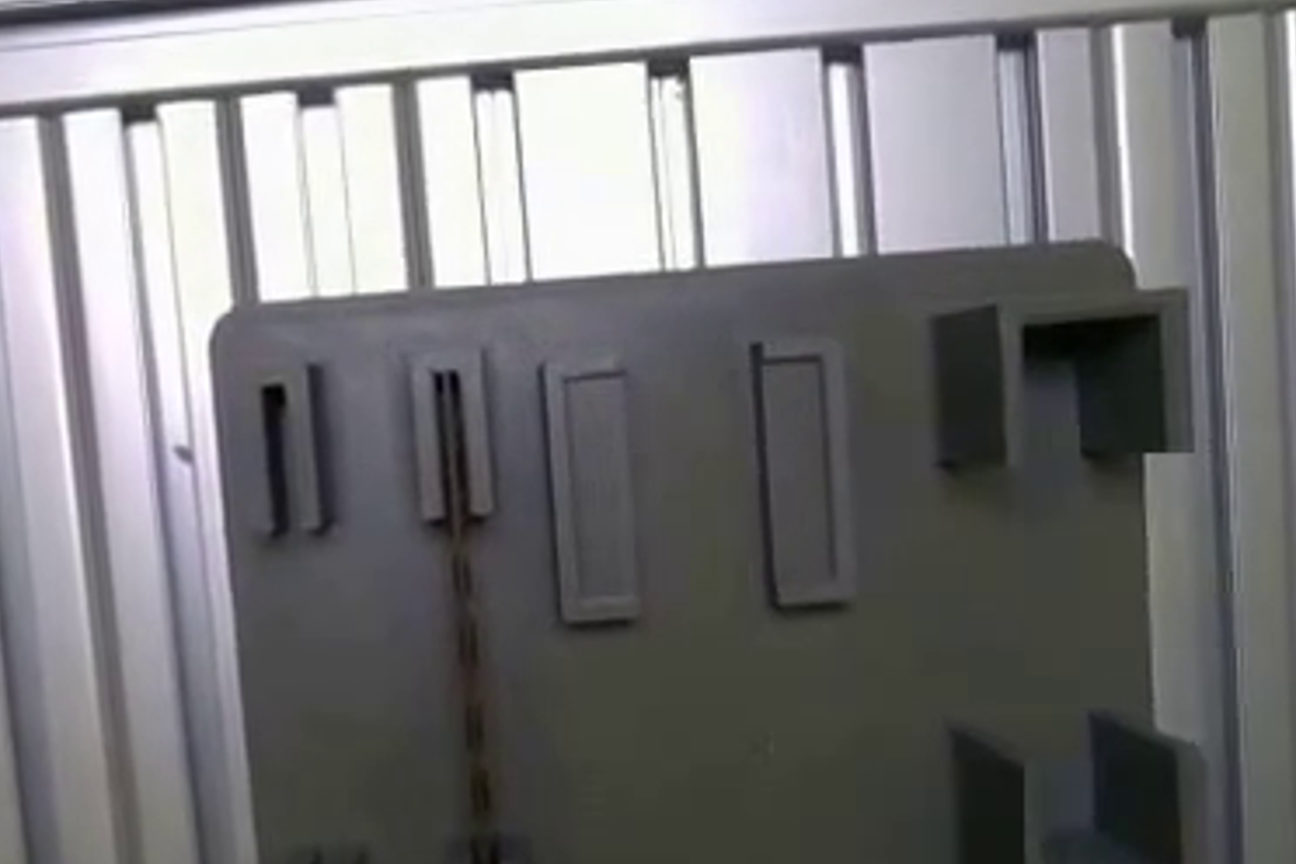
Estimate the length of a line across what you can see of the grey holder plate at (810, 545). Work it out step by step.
True size ≈ 20.4 cm
Edges: (251, 774), (1147, 701)
Size in pixels = √((1147 - 251)² + (774 - 701)²) = 899 px
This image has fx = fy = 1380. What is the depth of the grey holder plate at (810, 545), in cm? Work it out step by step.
Distance = focal length · true size / size in pixels = 1380 · 20.4 / 899 = 31.3 cm
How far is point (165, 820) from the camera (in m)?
0.319
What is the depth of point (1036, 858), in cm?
27.9
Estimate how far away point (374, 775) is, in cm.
31.0
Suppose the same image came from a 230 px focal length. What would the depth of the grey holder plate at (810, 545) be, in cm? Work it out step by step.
Distance = focal length · true size / size in pixels = 230 · 20.4 / 899 = 5.2 cm
